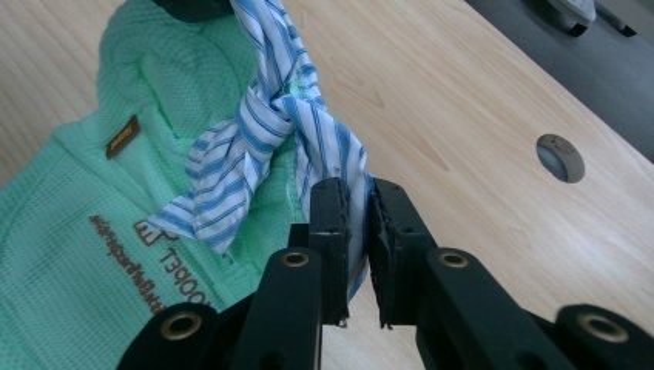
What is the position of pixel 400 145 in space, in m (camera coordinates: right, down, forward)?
(0.057, -0.030, 0.257)

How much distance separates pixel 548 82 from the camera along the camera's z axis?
33.1 cm

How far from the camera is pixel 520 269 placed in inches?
9.31

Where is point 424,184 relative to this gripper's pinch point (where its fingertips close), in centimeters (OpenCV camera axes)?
(6.4, -0.7, 13.5)

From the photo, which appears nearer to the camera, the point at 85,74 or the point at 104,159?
the point at 104,159

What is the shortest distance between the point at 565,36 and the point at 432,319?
1.66 meters

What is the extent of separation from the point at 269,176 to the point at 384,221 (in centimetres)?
4.8

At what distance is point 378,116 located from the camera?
0.26 meters

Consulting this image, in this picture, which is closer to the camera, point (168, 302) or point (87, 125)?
point (168, 302)

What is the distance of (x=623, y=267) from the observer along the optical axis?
258 mm

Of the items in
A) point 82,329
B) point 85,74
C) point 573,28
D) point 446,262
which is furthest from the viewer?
point 573,28

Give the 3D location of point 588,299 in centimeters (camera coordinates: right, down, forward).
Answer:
(18.8, 8.3, 23.9)

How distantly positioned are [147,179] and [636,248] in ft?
1.19

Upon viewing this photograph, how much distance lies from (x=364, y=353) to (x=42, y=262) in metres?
0.18

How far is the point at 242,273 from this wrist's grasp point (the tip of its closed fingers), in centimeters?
9.4

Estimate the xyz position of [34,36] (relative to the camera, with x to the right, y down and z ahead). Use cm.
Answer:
(-19.7, -10.0, 22.5)

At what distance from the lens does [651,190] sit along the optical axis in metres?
0.30

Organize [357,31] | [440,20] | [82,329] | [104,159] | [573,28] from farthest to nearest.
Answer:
[573,28] > [440,20] > [357,31] > [104,159] > [82,329]

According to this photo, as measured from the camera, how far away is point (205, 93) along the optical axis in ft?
0.47

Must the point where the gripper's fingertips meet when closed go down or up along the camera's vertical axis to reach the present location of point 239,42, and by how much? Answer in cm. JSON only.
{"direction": "up", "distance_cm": 5.2}

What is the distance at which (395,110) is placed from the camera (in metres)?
0.27

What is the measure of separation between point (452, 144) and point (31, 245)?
28.0 cm

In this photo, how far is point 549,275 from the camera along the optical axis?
9.45 inches

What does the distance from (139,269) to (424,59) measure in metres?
0.28

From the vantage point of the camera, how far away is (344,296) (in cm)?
7.6

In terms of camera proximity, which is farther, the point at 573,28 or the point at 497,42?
the point at 573,28

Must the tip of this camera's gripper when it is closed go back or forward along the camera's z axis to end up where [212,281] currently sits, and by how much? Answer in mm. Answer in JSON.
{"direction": "forward", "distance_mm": 69}
